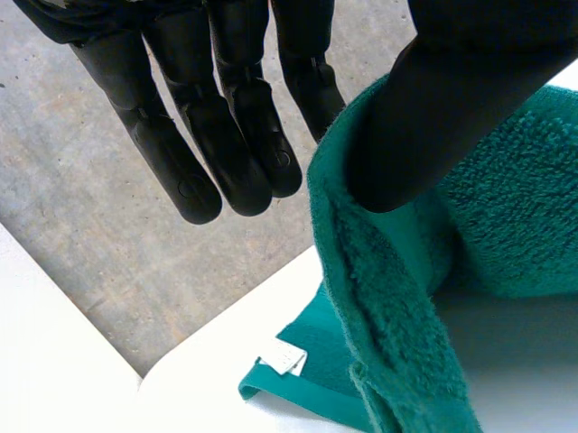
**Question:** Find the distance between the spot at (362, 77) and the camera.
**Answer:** The spot at (362, 77) sits about 60.8 cm away.

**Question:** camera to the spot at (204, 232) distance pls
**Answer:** 58.5 cm.

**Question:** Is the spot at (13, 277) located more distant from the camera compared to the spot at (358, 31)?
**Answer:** No

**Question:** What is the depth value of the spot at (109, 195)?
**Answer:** It's roughly 54.7 cm from the lens.

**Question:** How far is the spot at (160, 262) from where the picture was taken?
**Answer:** 57.6 cm from the camera.

